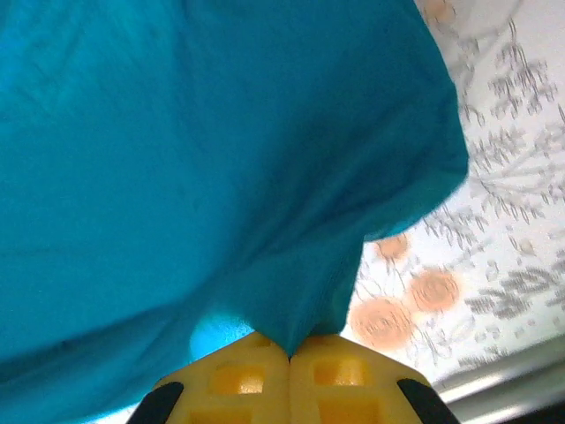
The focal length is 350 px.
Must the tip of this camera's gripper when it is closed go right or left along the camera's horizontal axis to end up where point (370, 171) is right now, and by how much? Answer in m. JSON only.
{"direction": "right", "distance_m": 0.048}

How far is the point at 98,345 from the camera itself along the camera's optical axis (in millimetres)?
277

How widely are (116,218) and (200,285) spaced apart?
8.4 centimetres

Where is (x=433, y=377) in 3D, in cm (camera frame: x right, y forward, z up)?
(9.7, 22.4, -10.9)

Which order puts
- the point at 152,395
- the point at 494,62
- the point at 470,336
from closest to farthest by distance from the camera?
the point at 152,395 → the point at 494,62 → the point at 470,336

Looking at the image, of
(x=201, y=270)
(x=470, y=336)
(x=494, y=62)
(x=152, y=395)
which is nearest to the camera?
(x=152, y=395)

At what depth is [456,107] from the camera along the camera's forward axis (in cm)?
18.6

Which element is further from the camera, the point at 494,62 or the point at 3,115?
the point at 3,115

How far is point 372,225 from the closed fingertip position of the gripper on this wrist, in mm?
121

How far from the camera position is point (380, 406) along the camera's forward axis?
5.9 cm

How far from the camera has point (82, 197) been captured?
0.871 ft

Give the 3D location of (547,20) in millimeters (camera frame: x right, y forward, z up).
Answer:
(132, 171, 96)

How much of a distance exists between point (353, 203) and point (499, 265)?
0.304ft

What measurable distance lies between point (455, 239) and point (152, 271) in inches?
8.34

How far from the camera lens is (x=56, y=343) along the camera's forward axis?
0.958ft

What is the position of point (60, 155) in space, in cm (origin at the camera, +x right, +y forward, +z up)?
(-17.4, 26.4, 4.4)

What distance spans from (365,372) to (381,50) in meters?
0.176

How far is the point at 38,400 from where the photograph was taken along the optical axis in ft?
0.923

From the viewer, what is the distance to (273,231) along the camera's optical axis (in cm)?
22.3

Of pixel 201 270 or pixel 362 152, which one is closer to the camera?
pixel 362 152

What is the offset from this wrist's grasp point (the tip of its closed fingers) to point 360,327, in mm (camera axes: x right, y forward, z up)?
(49, 137, -42)

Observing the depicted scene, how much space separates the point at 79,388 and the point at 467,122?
0.337 metres

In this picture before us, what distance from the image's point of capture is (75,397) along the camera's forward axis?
274 millimetres

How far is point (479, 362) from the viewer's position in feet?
0.705

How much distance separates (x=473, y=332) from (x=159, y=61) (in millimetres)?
266

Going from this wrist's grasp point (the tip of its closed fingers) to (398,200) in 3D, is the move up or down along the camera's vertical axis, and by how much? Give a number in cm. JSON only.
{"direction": "up", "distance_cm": 4.2}
